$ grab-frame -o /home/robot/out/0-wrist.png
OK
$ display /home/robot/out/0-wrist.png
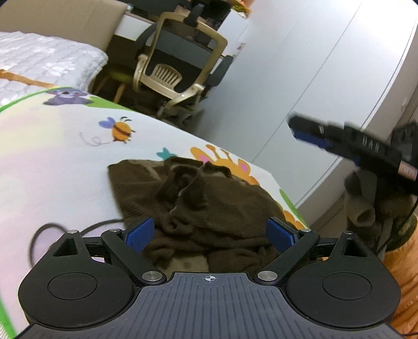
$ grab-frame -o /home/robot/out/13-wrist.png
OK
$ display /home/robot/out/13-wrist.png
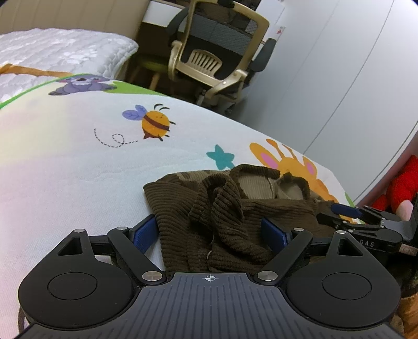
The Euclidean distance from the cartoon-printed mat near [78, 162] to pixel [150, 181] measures 77 mm.
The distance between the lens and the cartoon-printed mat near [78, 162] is 161 mm.
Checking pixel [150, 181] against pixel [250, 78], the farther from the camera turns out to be pixel [250, 78].
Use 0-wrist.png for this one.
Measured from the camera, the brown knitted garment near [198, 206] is 232 mm away.
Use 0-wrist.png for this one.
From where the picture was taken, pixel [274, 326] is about 37 mm away.
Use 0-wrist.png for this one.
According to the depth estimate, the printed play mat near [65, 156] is 224 mm from the camera.
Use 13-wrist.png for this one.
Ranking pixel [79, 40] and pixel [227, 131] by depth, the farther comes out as pixel [79, 40].
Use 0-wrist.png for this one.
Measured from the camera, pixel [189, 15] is 805 mm away.
